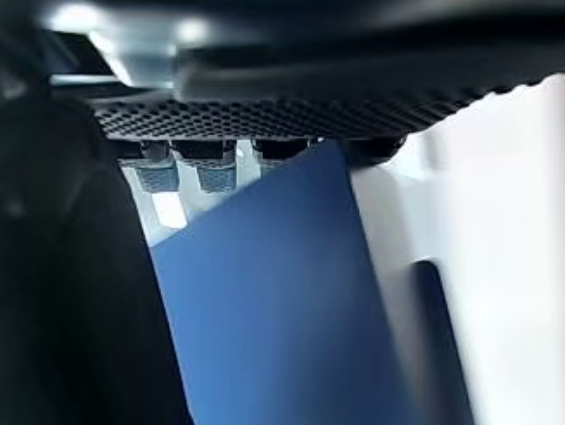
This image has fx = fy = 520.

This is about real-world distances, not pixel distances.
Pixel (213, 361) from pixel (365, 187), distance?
4.8 centimetres.
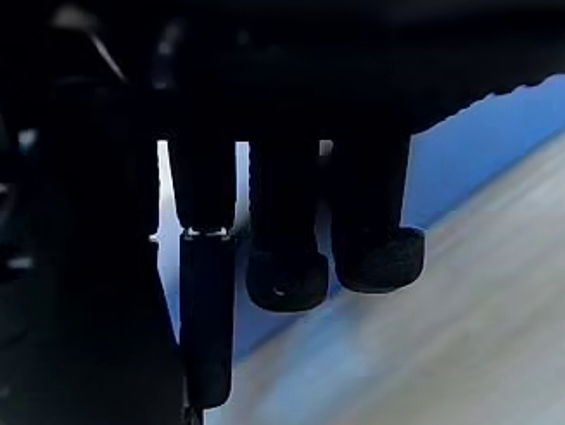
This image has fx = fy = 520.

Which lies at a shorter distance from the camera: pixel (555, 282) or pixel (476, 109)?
Pixel (555, 282).
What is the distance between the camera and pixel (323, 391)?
12.0 centimetres.
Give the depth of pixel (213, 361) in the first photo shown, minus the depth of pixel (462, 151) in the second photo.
-2.0 centimetres.
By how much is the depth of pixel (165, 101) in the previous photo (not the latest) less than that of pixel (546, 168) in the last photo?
5.0 centimetres.
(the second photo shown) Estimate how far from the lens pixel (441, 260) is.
12.3 centimetres.
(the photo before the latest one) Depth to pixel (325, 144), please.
10.8 centimetres.
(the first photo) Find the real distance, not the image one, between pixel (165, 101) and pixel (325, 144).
4.4 centimetres.
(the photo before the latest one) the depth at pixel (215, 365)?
10.8 centimetres.
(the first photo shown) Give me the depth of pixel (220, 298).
11.0 centimetres.
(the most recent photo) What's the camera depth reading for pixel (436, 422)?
10.2 centimetres.
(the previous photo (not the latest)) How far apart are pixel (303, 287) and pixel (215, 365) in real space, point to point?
2.5 centimetres.
